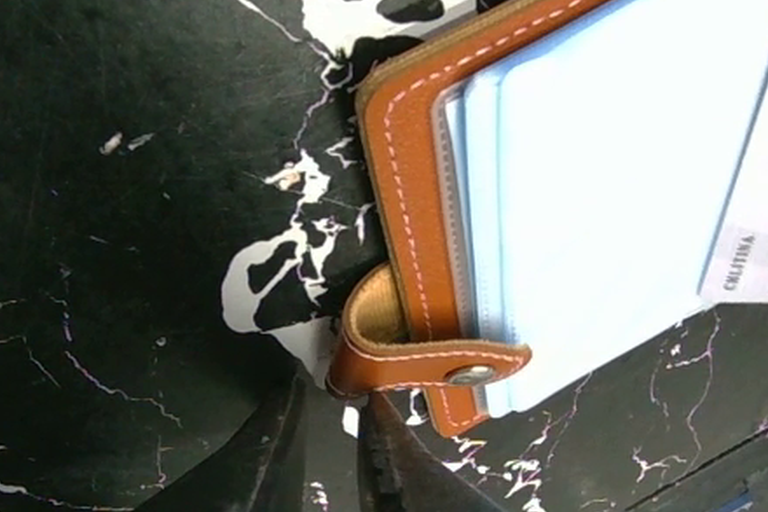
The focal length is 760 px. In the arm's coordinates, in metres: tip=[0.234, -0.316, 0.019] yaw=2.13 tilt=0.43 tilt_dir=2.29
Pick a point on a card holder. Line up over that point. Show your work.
Card holder: at (405, 348)
Spot straight below the gripper: (326, 392)
Offset right in the picture ~ 0.011 m
Offset up in the picture ~ 0.018 m
Picture right, in the arm's axes = (cos(yaw), sin(yaw)) = (cos(2.13), sin(2.13)) = (-0.531, 0.848)
Picture up, in the arm's axes = (-sin(yaw), cos(yaw)) = (-0.848, -0.531)
Move = offset right * picture right + offset up * picture up = 0.011 * (-0.531, 0.848) + 0.018 * (-0.848, -0.531) = (-0.021, 0.000) m
New position = tip + move = (0.234, -0.316) + (-0.021, 0.000) = (0.213, -0.316) m
Length of the move = sqrt((-0.021)**2 + 0.000**2) = 0.021 m
Lined up already (within 0.02 m)? 0.021 >= 0.02, so no
